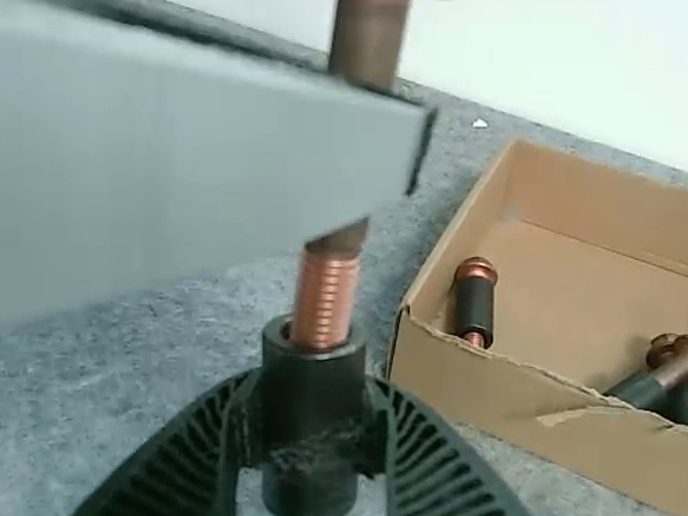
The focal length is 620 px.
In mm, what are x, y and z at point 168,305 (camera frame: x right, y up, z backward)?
(-85, -23, -303)

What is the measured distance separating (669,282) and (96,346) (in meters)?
0.294

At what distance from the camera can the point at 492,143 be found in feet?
1.468

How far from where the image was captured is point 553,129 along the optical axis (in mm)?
471

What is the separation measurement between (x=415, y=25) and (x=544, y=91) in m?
0.112

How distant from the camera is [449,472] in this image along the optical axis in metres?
0.092

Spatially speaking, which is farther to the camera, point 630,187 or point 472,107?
point 472,107

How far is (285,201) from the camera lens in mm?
68

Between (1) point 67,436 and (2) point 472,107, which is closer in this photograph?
(1) point 67,436

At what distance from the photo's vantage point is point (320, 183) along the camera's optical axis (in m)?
0.071

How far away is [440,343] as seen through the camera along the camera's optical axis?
0.781ft

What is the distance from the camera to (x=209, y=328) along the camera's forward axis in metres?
0.293

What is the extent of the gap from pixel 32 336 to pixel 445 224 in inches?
8.86

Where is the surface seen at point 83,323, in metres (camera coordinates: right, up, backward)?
(-0.120, -0.030, -0.290)

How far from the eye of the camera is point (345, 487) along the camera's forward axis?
0.108m

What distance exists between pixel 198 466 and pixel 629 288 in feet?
0.976

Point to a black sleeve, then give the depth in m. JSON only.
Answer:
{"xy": [308, 419], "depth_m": 0.102}
